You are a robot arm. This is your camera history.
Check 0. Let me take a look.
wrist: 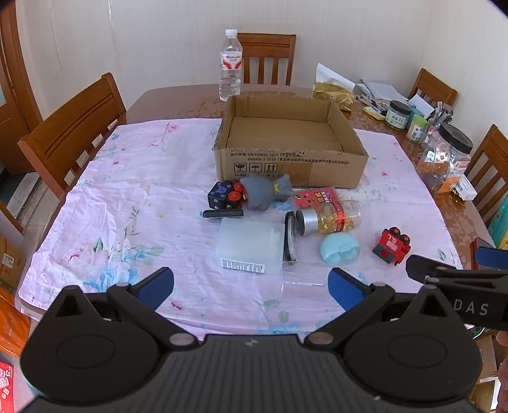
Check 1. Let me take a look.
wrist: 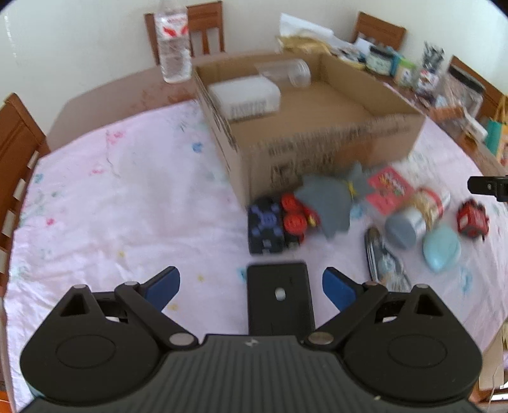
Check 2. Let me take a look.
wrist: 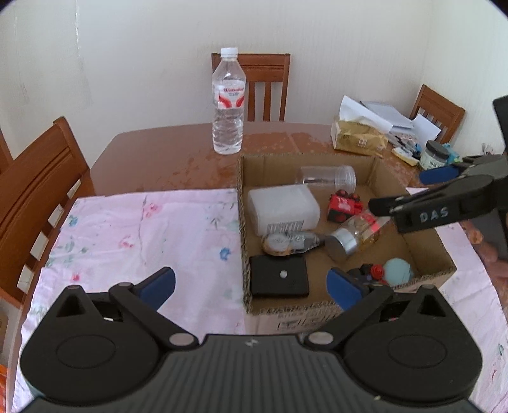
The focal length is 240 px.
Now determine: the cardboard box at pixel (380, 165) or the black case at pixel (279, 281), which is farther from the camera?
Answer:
The cardboard box sits farther back.
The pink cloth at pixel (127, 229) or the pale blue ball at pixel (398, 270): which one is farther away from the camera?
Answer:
The pink cloth is further away.
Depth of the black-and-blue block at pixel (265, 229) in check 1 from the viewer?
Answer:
I'd estimate 7.4 in.
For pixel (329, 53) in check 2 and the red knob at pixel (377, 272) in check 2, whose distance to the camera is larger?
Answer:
Pixel (329, 53) in check 2, I'd say.
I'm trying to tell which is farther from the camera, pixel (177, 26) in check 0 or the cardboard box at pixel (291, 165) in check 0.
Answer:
Probably pixel (177, 26) in check 0.
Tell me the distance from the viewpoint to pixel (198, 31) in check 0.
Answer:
Estimated at 41.3 in.
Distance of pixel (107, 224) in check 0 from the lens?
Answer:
Pixel (107, 224) in check 0 sits about 13.2 in away.
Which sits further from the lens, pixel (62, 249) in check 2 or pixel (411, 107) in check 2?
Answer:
Pixel (411, 107) in check 2, I'd say.
